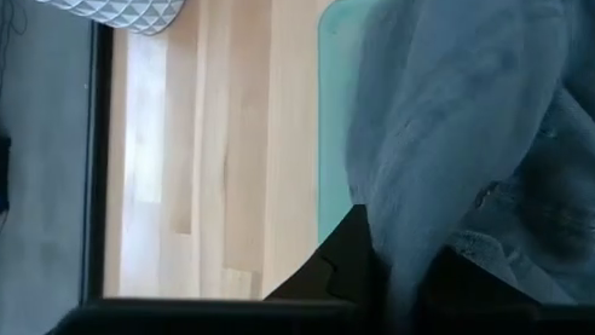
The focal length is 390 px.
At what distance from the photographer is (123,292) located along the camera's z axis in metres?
0.467

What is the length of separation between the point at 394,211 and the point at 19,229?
2762 mm

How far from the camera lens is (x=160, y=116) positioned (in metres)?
0.442

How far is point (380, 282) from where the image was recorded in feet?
0.244

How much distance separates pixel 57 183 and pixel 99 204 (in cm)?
193.1

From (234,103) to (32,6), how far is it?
261.6cm

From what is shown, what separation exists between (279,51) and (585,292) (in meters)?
0.292

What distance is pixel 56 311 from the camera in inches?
82.50

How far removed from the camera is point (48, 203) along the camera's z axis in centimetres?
216.6

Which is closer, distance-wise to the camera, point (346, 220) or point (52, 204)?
point (346, 220)

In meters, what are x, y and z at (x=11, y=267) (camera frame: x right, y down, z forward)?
(-1.623, 0.570, 2.340)

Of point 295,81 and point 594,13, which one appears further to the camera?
point 295,81

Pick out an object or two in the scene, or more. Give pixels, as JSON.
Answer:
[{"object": "hat", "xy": [454, 115]}]

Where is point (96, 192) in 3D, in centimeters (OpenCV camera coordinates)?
(-24.6, 3.1, 49.6)

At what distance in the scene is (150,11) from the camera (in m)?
0.413

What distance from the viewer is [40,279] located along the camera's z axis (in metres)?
2.180

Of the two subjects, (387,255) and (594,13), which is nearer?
(387,255)

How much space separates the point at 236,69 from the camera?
0.384 meters
